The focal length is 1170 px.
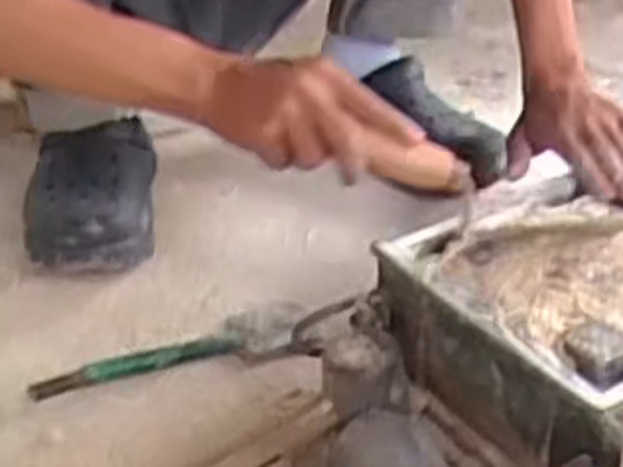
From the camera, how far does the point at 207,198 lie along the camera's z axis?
1.098m

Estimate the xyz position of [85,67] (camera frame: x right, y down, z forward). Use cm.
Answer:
(-14.8, -10.9, 77.8)

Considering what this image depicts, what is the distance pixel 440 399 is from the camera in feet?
2.802

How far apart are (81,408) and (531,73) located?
476 millimetres

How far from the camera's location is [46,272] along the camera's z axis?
0.975 meters

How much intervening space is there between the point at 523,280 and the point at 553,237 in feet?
0.201

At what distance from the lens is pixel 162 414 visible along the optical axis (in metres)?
0.880

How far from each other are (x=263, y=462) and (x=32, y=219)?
321mm

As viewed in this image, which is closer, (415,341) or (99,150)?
(415,341)

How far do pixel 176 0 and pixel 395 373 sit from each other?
40.2 cm

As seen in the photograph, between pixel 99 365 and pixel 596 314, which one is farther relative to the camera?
pixel 99 365

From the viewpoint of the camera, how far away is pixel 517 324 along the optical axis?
77.1 centimetres

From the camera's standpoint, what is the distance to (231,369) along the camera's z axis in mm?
916

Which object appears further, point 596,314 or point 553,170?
point 553,170

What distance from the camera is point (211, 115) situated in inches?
31.28

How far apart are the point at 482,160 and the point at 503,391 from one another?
0.362m

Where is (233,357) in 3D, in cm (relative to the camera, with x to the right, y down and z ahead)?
(-6.1, 9.8, 92.4)

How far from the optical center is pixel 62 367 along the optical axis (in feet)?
3.021

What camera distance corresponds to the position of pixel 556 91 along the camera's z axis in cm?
102.7

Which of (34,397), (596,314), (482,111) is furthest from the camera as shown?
(482,111)

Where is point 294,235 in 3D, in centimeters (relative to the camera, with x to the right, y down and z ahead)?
(-1.5, 0.2, 105.5)

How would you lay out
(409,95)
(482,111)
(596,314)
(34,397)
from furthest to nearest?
(482,111) > (409,95) > (34,397) > (596,314)

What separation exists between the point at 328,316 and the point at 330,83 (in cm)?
18.6
